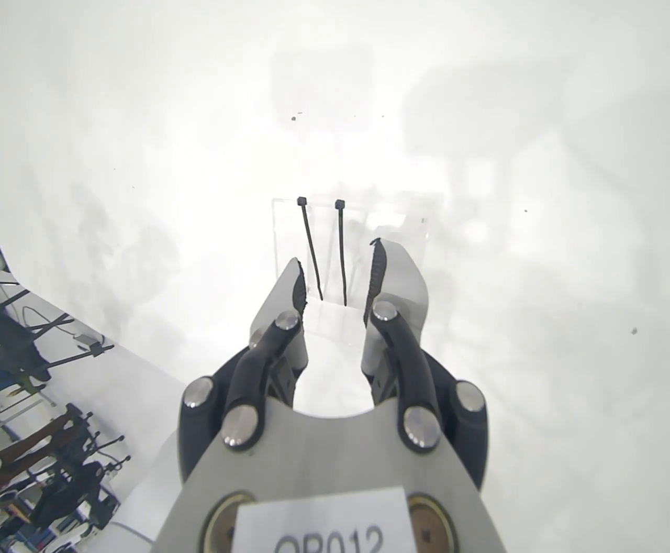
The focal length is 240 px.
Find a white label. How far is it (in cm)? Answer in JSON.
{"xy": [370, 521], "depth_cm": 4.4}
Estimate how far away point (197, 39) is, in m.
0.163
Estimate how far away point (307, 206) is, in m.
0.180
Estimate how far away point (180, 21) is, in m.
0.163
